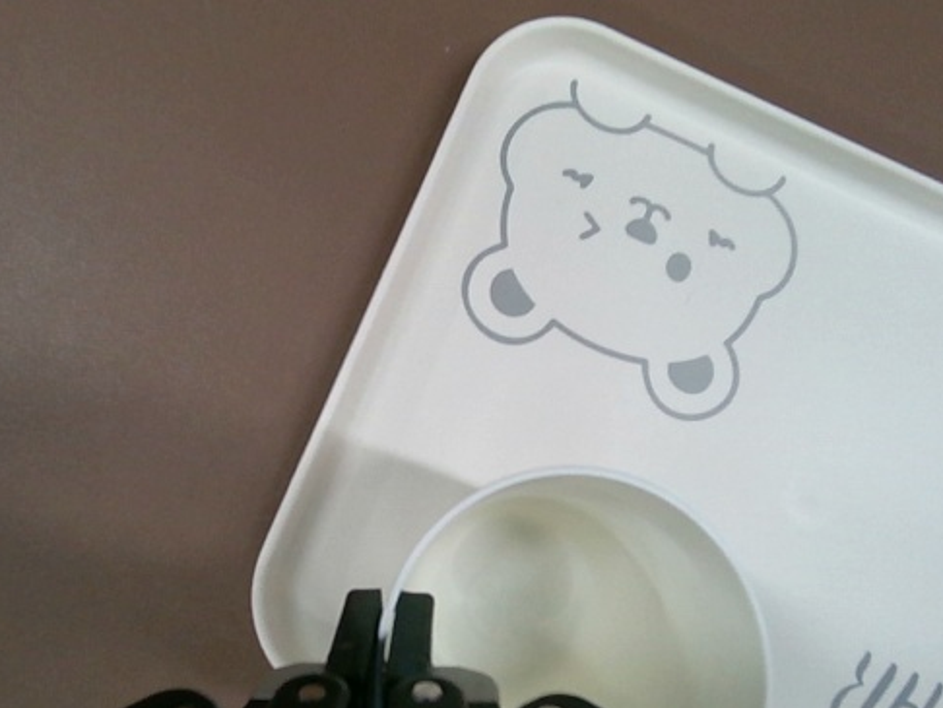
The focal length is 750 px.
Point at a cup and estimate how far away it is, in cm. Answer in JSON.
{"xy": [585, 584], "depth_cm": 21.0}
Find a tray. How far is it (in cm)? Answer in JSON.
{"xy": [893, 392], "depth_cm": 24.5}
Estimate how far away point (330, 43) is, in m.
0.242
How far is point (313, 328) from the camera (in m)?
0.231
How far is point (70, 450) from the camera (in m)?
0.219
